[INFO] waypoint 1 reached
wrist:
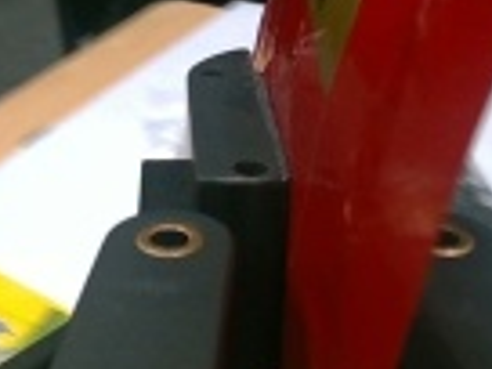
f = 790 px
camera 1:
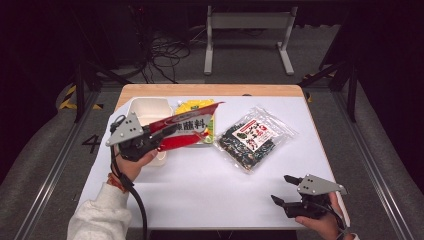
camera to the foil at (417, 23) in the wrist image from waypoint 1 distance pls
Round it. ~0.06 m
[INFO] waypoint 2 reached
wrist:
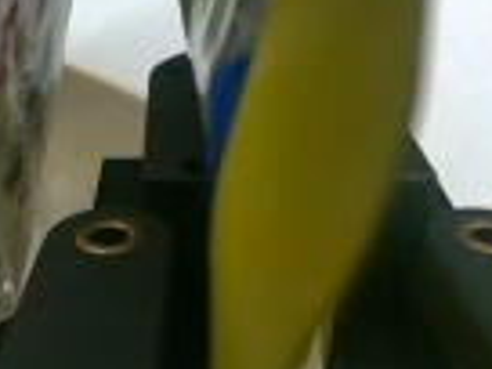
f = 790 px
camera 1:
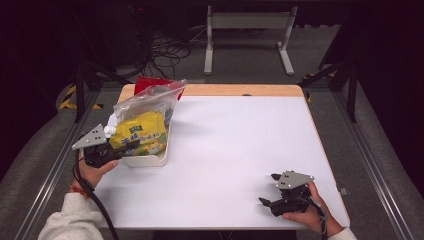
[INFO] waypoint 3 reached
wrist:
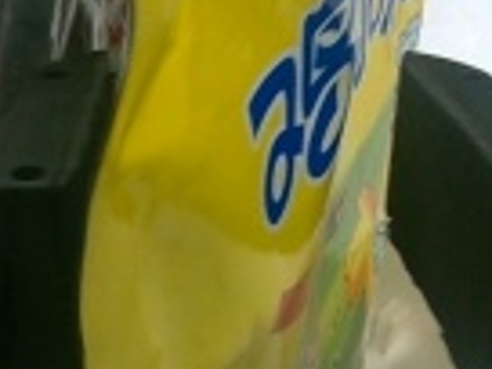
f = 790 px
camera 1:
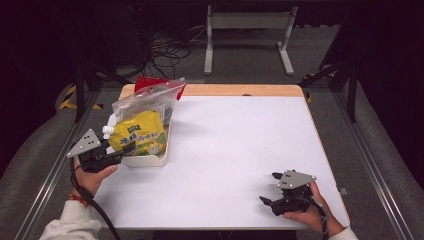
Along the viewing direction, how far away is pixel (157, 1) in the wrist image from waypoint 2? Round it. ~0.35 m
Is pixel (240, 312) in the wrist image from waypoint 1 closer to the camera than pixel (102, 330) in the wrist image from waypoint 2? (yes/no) no
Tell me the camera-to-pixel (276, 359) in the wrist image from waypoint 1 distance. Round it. ~0.09 m
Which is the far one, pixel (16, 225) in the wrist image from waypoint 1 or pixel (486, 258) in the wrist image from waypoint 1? pixel (16, 225) in the wrist image from waypoint 1
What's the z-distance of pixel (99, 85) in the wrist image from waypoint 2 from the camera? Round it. ~0.23 m
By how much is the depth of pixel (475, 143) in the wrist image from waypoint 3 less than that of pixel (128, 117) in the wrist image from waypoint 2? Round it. 0.14 m
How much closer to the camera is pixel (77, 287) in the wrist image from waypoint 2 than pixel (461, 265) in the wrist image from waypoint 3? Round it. 0.02 m
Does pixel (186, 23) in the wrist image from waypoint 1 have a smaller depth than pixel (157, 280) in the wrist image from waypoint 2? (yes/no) no
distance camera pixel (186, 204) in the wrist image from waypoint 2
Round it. ~0.09 m
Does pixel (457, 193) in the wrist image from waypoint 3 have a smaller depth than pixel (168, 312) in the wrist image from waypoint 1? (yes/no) no
